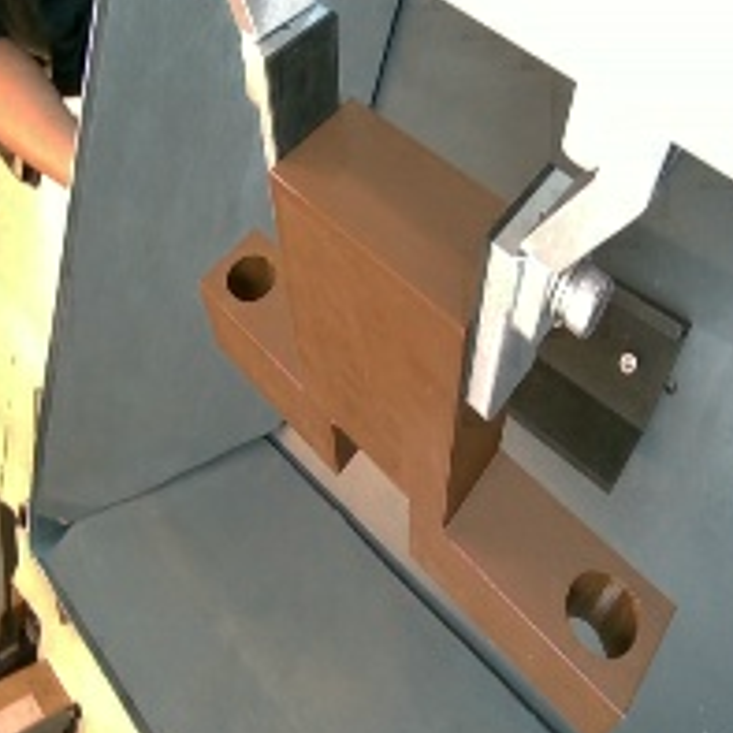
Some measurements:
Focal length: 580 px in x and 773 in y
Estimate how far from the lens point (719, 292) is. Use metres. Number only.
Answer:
0.347
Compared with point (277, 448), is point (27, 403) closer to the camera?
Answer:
No.
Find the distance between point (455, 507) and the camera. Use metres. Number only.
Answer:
0.169
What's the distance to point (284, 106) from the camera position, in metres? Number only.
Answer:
0.137
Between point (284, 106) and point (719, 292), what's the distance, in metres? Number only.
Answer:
0.312
